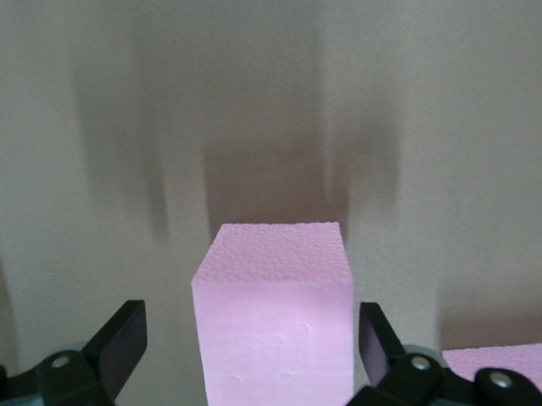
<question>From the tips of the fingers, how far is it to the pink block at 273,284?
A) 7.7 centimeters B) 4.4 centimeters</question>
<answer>B) 4.4 centimeters</answer>
